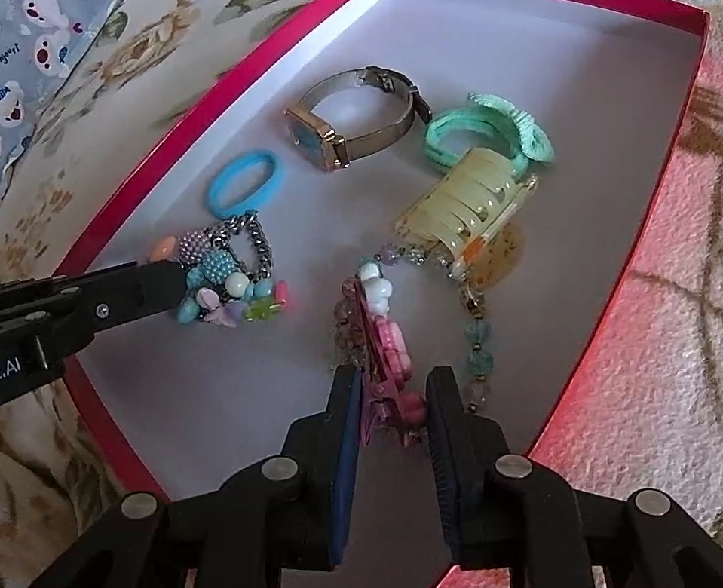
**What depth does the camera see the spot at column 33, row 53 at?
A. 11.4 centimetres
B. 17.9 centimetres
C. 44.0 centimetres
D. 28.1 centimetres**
C

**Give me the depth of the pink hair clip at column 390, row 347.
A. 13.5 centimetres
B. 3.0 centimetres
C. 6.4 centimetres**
A

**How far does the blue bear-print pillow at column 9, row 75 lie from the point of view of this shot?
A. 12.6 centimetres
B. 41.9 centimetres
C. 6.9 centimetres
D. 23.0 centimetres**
B

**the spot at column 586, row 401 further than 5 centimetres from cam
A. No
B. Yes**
B

